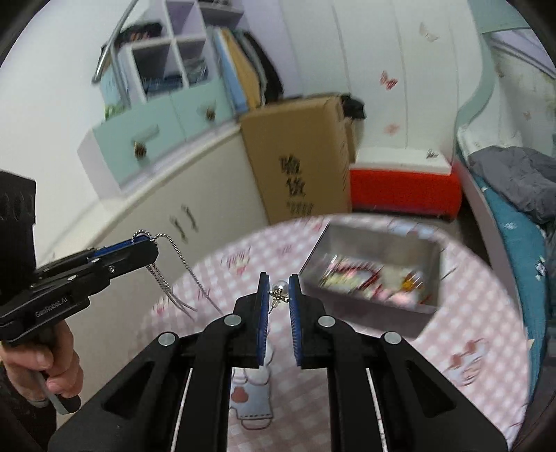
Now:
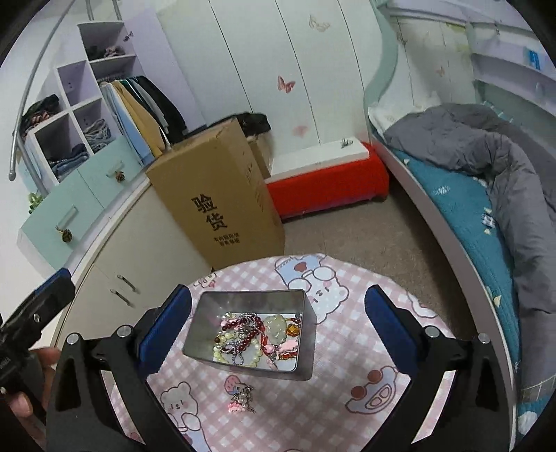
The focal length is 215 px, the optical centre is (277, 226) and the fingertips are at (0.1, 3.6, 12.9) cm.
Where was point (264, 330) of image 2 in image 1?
[379, 279]
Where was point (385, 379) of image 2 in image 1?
[478, 352]
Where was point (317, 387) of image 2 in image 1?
[423, 348]
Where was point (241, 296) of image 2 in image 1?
[363, 239]
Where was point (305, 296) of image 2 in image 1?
[435, 249]
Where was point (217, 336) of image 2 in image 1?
[322, 277]
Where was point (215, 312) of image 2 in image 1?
[331, 249]
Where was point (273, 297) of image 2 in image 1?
[396, 247]
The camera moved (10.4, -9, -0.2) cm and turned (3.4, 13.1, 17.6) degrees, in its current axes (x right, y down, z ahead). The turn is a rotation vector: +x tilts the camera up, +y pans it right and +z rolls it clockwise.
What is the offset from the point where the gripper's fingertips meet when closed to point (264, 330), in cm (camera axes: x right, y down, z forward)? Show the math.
In image 1: (379, 279)
Lens distortion: too large to triangulate
Depth ≈ 26.3 cm
Right of the camera ≈ -1.6 cm
Down from the camera ≈ 13.9 cm
Offset = (right, down, depth) − fingertips = (-1.6, 13.9, 26.3) − (0.1, 3.6, 12.9) = (-1.7, 10.3, 13.4) cm
If I closed now, would that point be between the fingertips? no
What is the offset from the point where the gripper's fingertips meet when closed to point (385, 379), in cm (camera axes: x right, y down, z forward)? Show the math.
In image 1: (478, 352)
Lens distortion: too large to triangulate
Depth ≈ 16.9 cm
Right of the camera ≈ 11.9 cm
Down from the camera ≈ 16.9 cm
Offset = (right, down, depth) − fingertips = (11.9, 16.9, 16.9) − (0.1, 3.6, 12.9) = (11.8, 13.3, 4.0) cm
If I closed now, would that point be between the fingertips? no
